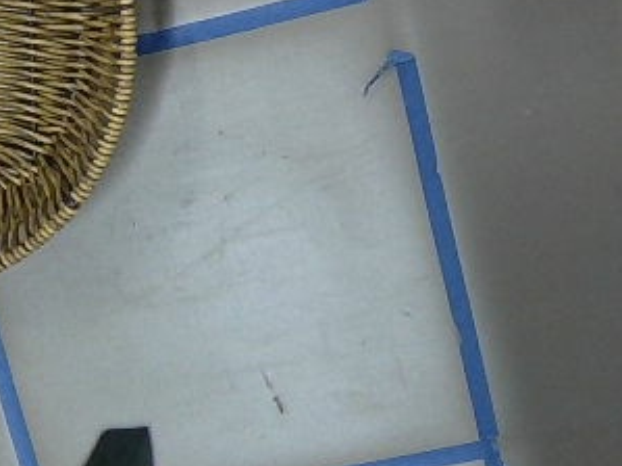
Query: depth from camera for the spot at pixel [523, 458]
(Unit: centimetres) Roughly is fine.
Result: 49 centimetres.
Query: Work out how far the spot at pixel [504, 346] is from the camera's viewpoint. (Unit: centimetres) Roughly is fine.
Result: 48 centimetres.
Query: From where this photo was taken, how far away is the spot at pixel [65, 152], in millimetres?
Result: 462 millimetres.
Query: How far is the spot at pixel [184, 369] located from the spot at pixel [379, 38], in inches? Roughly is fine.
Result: 8 inches.
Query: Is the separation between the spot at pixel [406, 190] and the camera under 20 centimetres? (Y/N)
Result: N.
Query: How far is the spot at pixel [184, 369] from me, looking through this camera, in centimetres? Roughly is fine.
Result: 49 centimetres.
